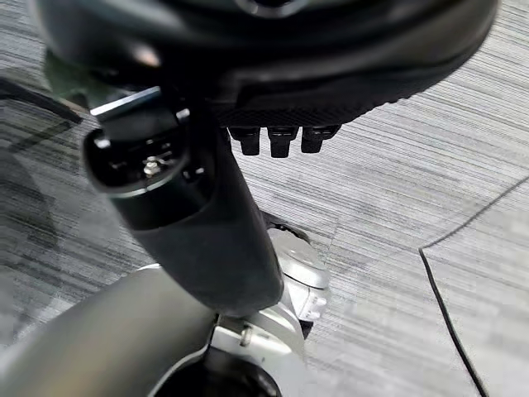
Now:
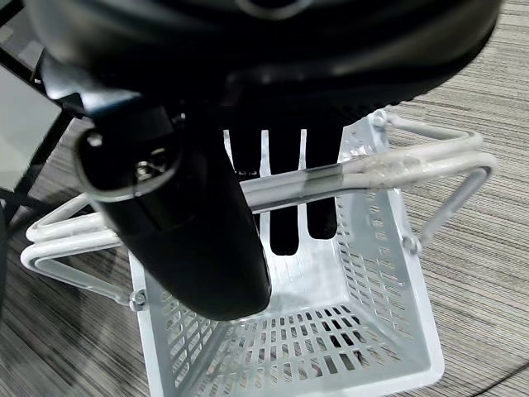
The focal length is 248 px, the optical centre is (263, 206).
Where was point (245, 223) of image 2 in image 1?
on the gripper
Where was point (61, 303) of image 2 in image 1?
[21, 208]
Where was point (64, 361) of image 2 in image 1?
[44, 266]
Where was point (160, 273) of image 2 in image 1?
on the gripper
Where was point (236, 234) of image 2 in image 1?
on the gripper
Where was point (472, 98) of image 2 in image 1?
out of view
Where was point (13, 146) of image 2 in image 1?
out of view
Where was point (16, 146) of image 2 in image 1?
out of view
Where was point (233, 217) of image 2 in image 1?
on the gripper
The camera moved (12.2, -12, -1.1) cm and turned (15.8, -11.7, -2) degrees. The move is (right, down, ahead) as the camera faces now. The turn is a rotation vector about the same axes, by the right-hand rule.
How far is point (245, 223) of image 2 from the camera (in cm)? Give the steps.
Same point in image 1: it moves with the camera, so can't triangulate
Estimated depth ≈ 7.7 cm
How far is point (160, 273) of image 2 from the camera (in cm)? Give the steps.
Same point in image 1: it moves with the camera, so can't triangulate
Estimated depth ≈ 7.1 cm
